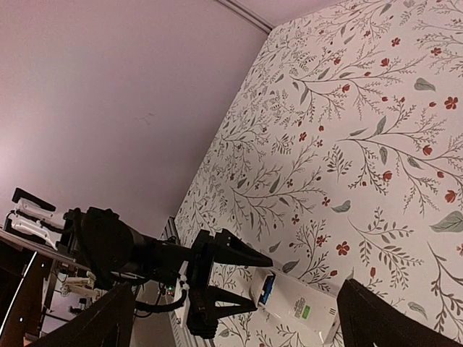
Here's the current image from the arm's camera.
Q: What forward distance along the approach axis separates the fingertips from the floral table cover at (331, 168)? Spell it out.
A: nine inches
Q: Quick one: is the floral table cover leftward of the tool tip?
A: no
